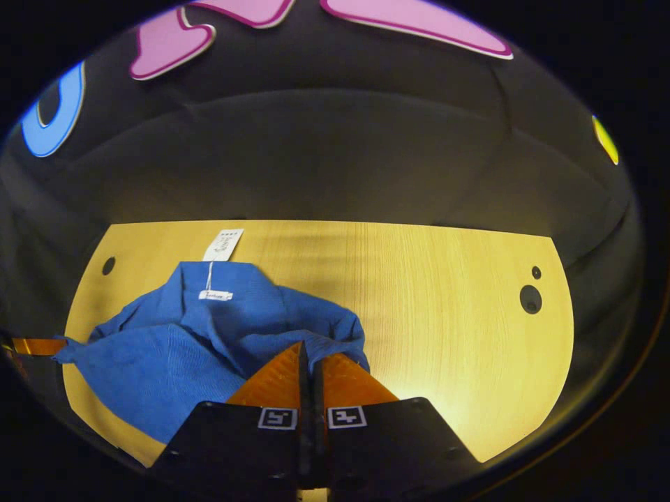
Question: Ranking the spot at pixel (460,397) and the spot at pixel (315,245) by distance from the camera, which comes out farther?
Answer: The spot at pixel (315,245)

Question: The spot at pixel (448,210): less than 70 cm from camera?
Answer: Yes

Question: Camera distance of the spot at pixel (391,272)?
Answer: 30.3 cm

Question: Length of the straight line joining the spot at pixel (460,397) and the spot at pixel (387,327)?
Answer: 15.8 cm

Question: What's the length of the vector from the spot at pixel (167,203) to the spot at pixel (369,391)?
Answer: 44.5 cm

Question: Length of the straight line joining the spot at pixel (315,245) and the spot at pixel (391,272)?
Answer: 12.0 cm

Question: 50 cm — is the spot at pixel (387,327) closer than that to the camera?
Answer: Yes

